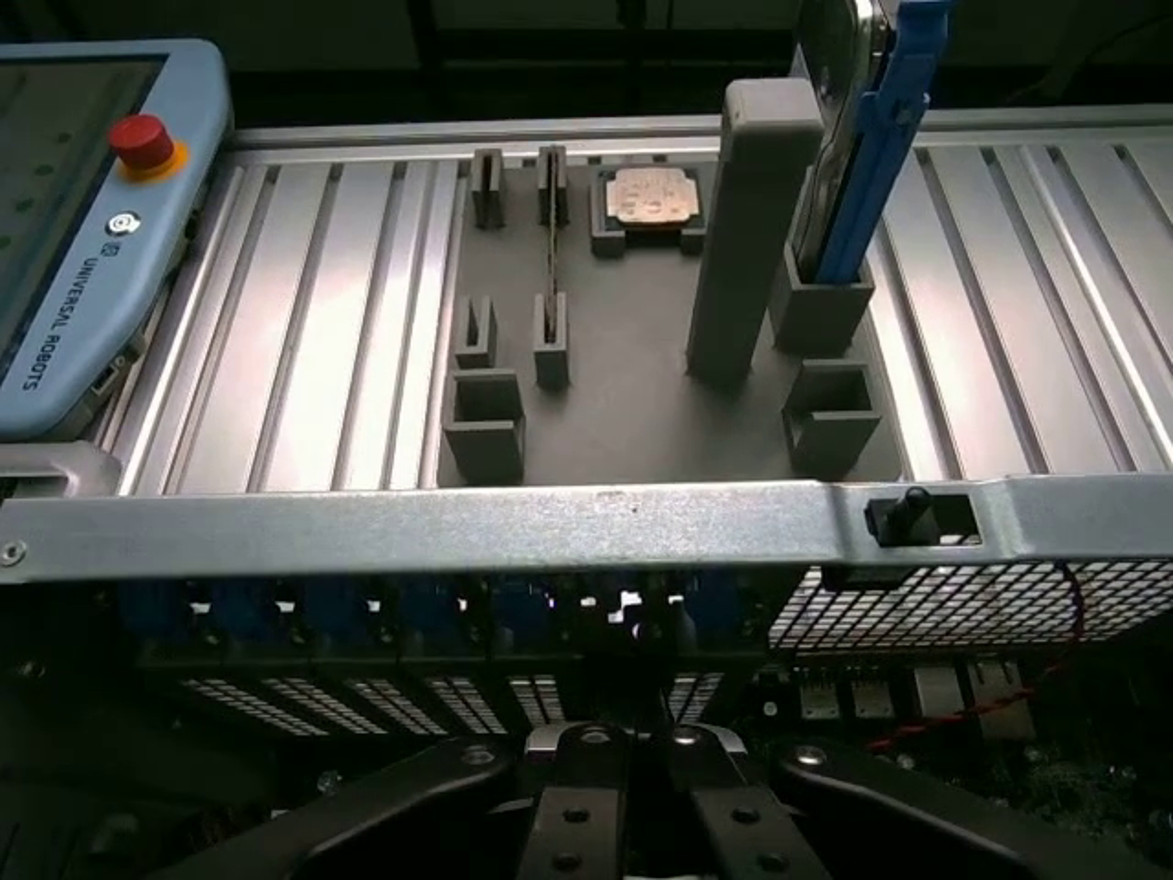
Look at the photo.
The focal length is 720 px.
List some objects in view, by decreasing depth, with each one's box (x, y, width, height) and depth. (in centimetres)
- gray plastic holder: [469, 148, 37, 81]; 40.3 cm
- square metal chip: [607, 167, 93, 60]; 39.7 cm
- gray plastic holder: [590, 165, 117, 93]; 38.7 cm
- gray plastic holder: [453, 295, 46, 73]; 35.5 cm
- gray plastic holder: [770, 244, 104, 114]; 34.3 cm
- gray plastic holder: [532, 292, 38, 100]; 33.7 cm
- gray plastic holder: [444, 368, 80, 118]; 29.4 cm
- gray plastic holder: [783, 359, 99, 121]; 29.4 cm
- blue clamp tool: [816, 0, 137, 284]; 25.7 cm
- gray rectangular post: [687, 79, 136, 304]; 22.9 cm

